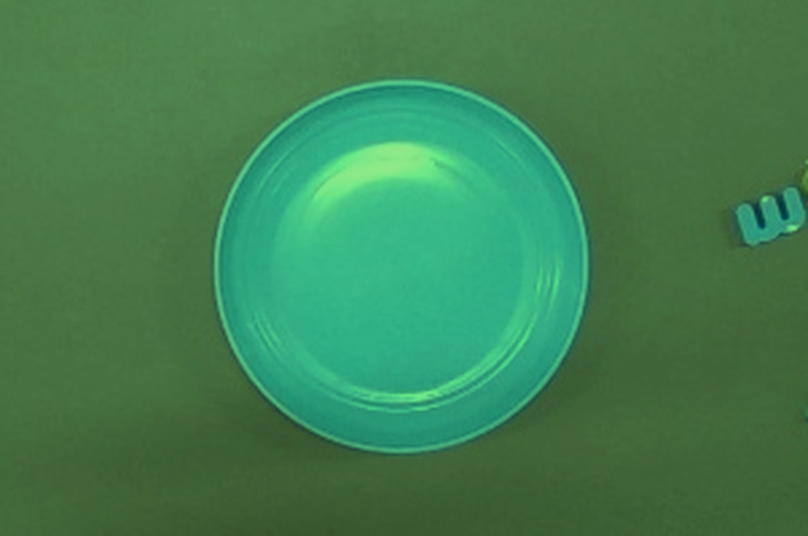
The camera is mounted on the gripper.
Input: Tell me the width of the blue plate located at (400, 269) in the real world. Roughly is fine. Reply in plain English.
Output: The blue plate located at (400, 269) is approximately 20cm in width.
